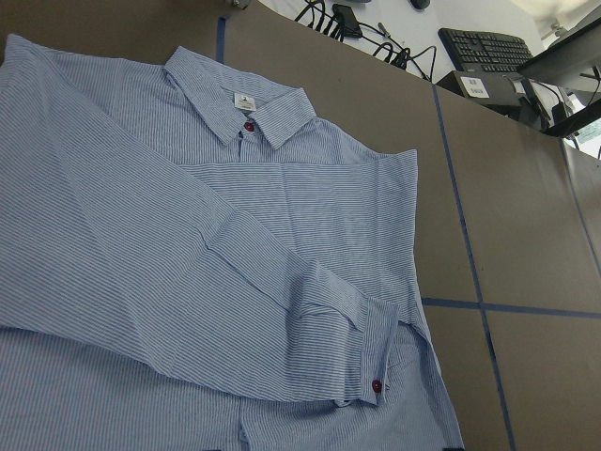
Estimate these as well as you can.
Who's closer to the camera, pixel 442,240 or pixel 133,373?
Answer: Pixel 133,373
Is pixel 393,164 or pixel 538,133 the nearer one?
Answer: Pixel 393,164
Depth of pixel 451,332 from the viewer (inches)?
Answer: Approximately 22 inches
